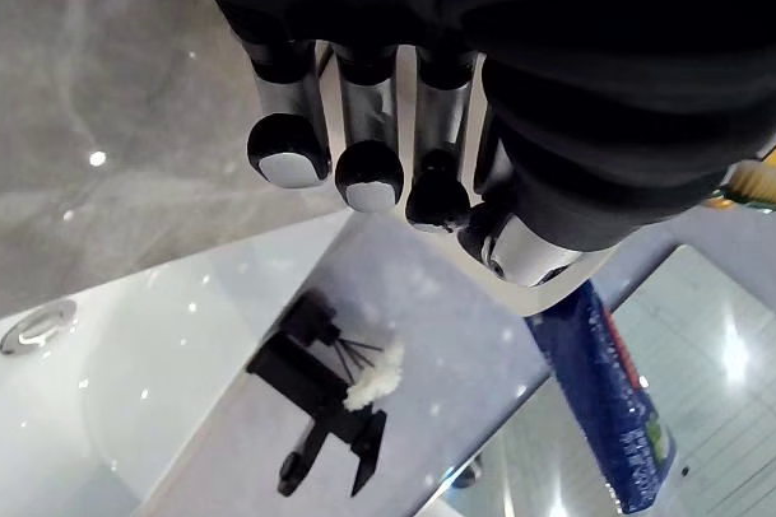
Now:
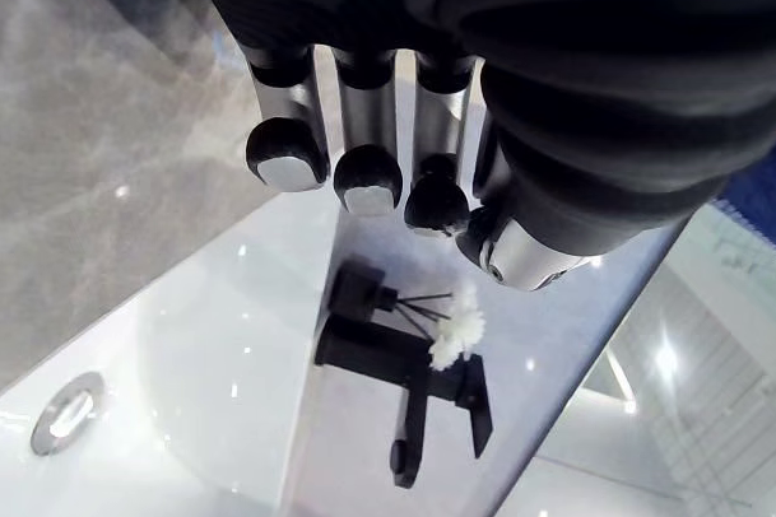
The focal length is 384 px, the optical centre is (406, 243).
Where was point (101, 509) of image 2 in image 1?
[8, 427]
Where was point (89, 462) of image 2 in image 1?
[24, 379]
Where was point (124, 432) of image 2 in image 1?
[60, 366]
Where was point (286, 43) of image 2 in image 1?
on the gripper
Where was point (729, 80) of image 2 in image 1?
on the gripper
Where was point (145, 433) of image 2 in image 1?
[74, 376]
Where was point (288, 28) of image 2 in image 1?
on the gripper
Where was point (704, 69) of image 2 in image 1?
on the gripper
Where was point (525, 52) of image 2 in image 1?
on the gripper
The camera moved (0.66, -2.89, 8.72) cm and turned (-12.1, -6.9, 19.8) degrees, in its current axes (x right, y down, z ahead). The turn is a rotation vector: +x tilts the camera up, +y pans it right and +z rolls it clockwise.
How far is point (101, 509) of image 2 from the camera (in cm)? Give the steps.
In image 1: (8, 427)
Lens distortion: small
With the camera's turn undone = (8, 427) rotated by (12.1, 6.9, -19.8) degrees = (179, 416)
Parallax in y = 416 − 509 = -93 px
Pixels from centre = 416 − 243 = 173 px
Depth = (focal length × move down − pixels from centre × move ahead) ÷ parallax = (384 × (-2.89) − 173 × 8.72) ÷ (-93) = (-1109.76 − 1508.56) ÷ (-93) = -2618.32 ÷ (-93) = 28.2 cm
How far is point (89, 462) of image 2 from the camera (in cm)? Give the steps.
In image 1: (24, 379)
Lens distortion: small
With the camera's turn undone = (24, 379) rotated by (12.1, 6.9, -19.8) degrees = (172, 379)
Parallax in x = 172 − 89 = 83 px
Pixels from centre = 172 − 406 = -234 px
Depth = (focal length × move right − pixels from centre × move ahead) ÷ parallax = (384 × 0.66 − (-234) × 8.72) ÷ 83 = (253.44 − (-2040.48)) ÷ 83 = 2293.92 ÷ 83 = 27.6 cm
